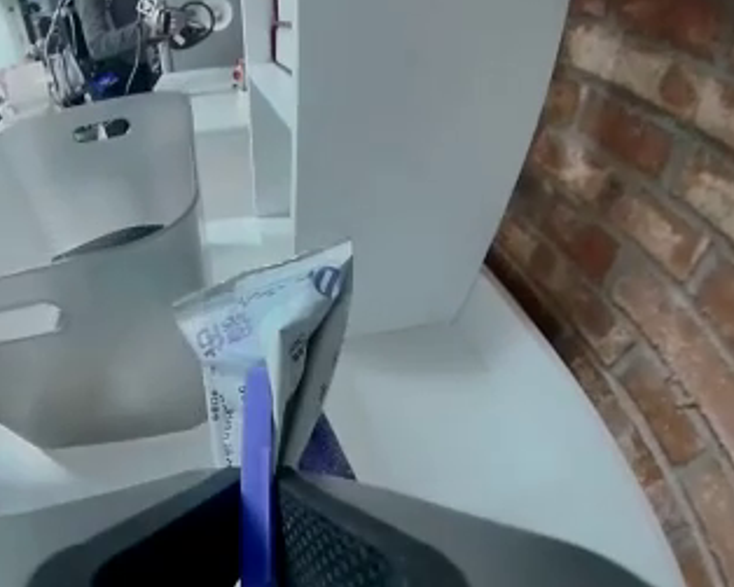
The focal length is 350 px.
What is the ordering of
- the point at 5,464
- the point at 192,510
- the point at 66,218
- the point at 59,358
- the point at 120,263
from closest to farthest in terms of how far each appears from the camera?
the point at 192,510
the point at 120,263
the point at 59,358
the point at 5,464
the point at 66,218

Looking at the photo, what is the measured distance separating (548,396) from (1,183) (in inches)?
26.02

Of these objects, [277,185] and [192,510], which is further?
[277,185]

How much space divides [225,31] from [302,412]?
2589mm

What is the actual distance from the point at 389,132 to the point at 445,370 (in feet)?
0.898

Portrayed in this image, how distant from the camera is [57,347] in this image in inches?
6.32

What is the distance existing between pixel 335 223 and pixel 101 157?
0.359m

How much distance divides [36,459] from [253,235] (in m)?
0.436

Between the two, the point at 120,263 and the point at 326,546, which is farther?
the point at 120,263

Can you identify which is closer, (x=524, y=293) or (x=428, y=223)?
(x=428, y=223)

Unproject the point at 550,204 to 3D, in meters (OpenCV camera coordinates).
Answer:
(0.219, -0.102, 0.415)

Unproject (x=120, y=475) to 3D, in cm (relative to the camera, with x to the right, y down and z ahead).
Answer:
(-21.9, 17.5, 25.2)

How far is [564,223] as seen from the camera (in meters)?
0.401

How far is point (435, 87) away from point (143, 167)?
0.399 metres

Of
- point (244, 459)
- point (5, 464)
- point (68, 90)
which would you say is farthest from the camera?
point (68, 90)

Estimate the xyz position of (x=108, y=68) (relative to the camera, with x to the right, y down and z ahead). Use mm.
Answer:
(-930, -896, 978)

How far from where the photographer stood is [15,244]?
290 millimetres

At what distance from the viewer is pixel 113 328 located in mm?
175

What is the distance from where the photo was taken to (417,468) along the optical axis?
333 millimetres

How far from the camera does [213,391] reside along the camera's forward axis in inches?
4.33

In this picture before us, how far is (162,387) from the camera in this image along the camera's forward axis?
240 mm

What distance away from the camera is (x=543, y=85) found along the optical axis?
285 millimetres

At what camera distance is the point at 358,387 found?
1.265ft
